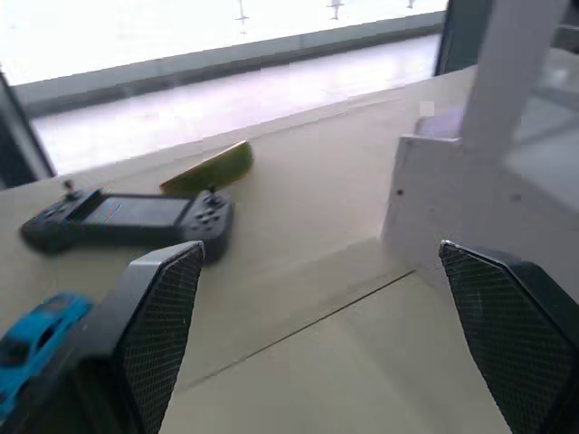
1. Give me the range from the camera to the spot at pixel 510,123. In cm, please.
21 cm
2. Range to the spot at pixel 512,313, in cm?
7 cm
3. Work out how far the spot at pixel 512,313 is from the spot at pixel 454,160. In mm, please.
201 mm
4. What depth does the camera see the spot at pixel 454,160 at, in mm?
250 mm
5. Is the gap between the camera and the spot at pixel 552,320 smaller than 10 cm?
Yep
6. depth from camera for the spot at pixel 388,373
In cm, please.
26 cm
